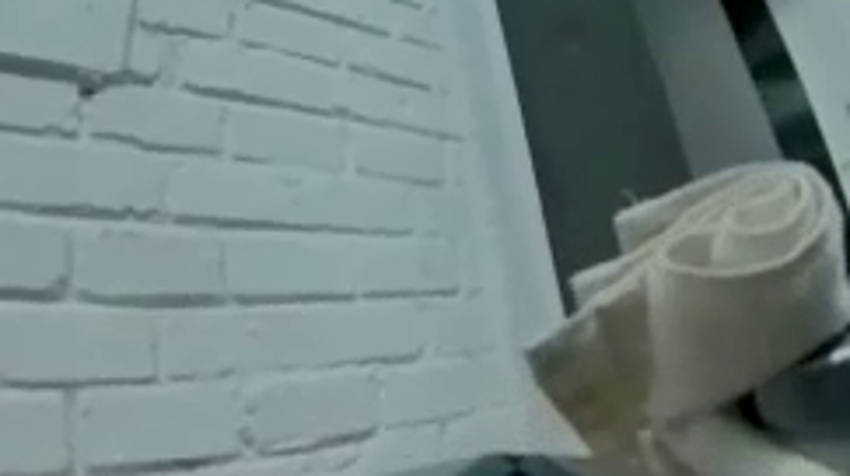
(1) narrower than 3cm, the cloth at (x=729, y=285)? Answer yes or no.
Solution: No.
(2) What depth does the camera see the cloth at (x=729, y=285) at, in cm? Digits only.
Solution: 13.4
